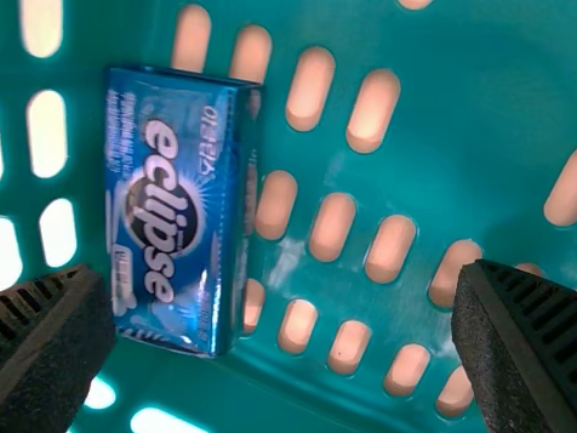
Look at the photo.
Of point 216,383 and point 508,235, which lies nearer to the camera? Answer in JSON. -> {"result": "point 508,235"}
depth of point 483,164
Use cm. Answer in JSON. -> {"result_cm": 12.4}
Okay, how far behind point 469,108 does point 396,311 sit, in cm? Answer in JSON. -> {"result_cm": 2.3}
